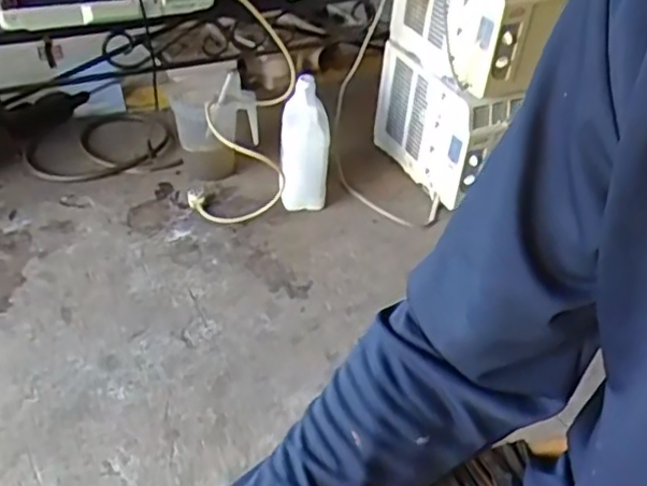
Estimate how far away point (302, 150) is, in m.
1.631
